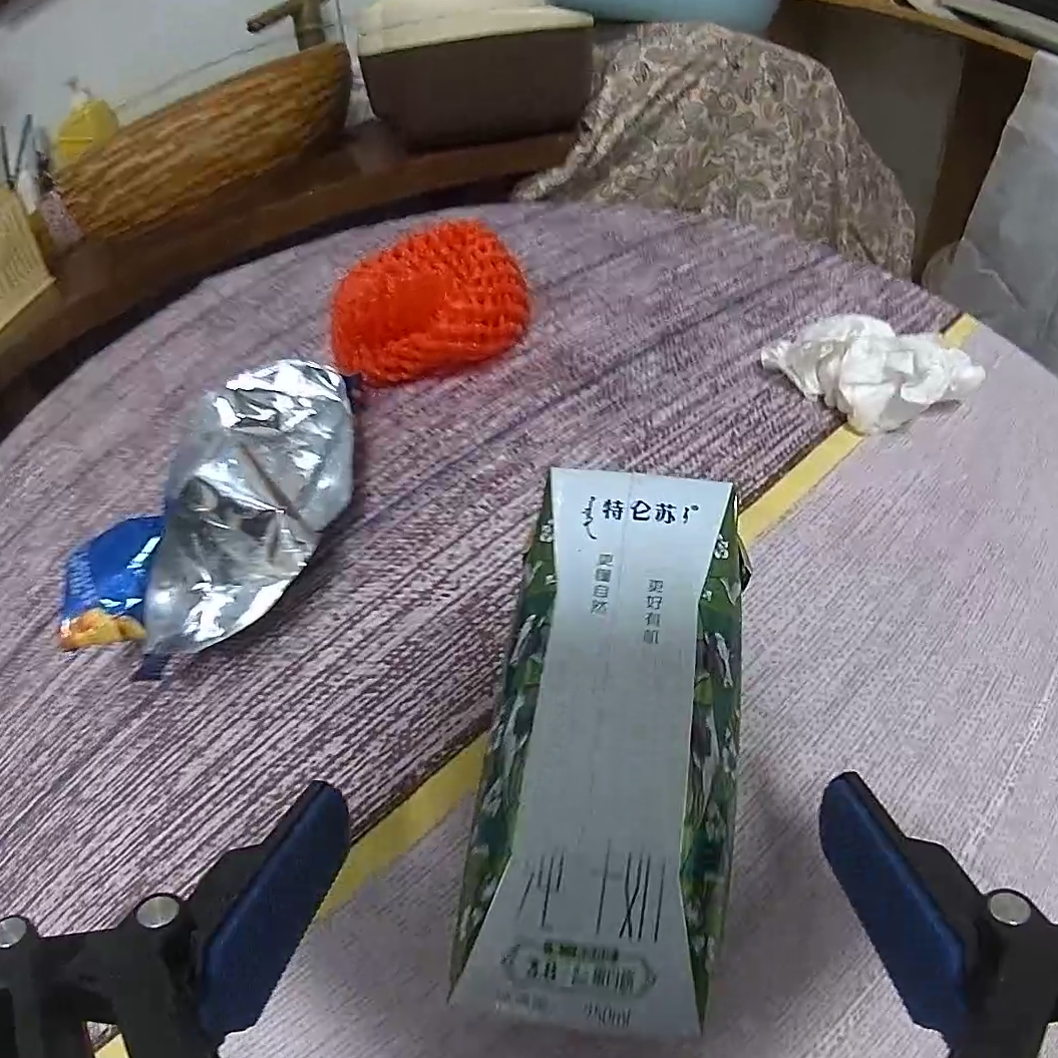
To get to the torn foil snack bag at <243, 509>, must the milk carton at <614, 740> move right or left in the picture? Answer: Left
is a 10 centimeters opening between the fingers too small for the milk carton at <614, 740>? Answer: Nope
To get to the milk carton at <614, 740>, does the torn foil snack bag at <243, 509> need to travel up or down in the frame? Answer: Down
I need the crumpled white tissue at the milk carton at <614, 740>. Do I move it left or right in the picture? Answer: Left
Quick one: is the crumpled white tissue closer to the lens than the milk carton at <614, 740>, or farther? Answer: Farther
